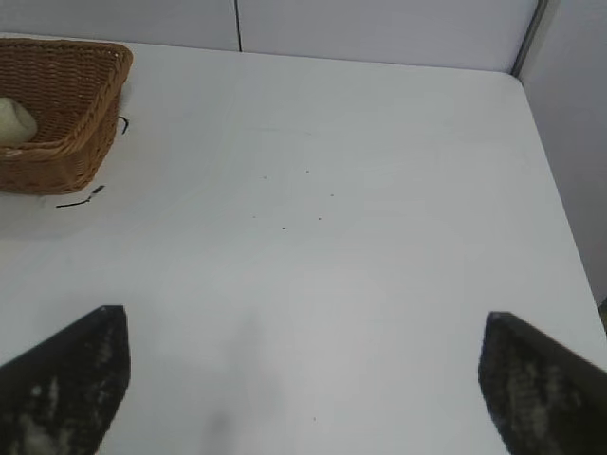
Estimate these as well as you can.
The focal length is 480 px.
What's the z-distance of the point at <249, 241> from the camera? Answer in cm. Just the number.

45.3

Along the camera's optical axis, how much farther is the point at <483, 81> than the point at <103, 72>? Answer in cm. Just the number.

10.8

What's the camera depth reading for the point at <73, 240>? Answer in cm. Just the number.

44.7

Looking at this photo, what's the depth of the point at <495, 187>? Answer in cm. Just the number.

50.8

What distance is the point at <414, 142> from the camera at? Answer in cm. Just the number.

55.7

From this vantage point, how far off is the point at <262, 438>? Answer in cm. Just the number.

32.9

Distance from the point at <262, 438> to the point at <495, 187>? Answer in cm. Just the number.

34.0

